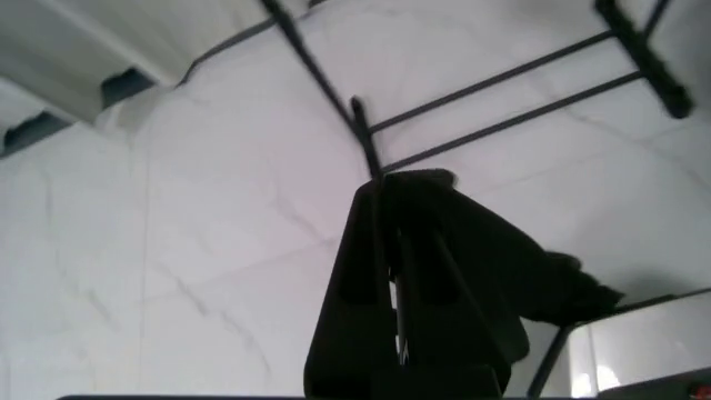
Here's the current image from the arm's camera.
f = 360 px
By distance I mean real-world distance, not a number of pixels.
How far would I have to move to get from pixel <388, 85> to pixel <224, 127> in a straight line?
approximately 59.8 cm
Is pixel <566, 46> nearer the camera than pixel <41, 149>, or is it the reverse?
pixel <566, 46>
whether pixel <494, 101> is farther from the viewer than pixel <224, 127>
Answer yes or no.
no
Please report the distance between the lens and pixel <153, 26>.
approximately 126.9 cm
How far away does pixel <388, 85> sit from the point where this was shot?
approximately 111.1 cm
